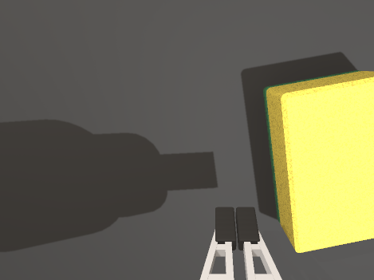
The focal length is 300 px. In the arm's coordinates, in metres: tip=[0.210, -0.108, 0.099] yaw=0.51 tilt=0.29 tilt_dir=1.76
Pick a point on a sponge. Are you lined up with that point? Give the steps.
Sponge: at (334, 156)
Going straight down, the gripper lands at: (223, 176)
Error right in the picture ~ 0.052 m
Error up in the picture ~ 0.024 m
Picture right, in the arm's axes = (cos(yaw), sin(yaw)) = (cos(0.51), sin(0.51)) = (0.873, 0.488)
Picture up, in the arm's axes = (-sin(yaw), cos(yaw)) = (-0.488, 0.873)
Move = error right * picture right + error up * picture up = 0.052 * (0.873, 0.488) + 0.024 * (-0.488, 0.873) = (0.034, 0.046) m
Goal = tip + move = (0.210, -0.108) + (0.034, 0.046) = (0.244, -0.062) m
Distance to move = sqrt(0.034**2 + 0.046**2) = 0.057 m
Lined up (within 0.02 m)? 0.057 >= 0.02, so no
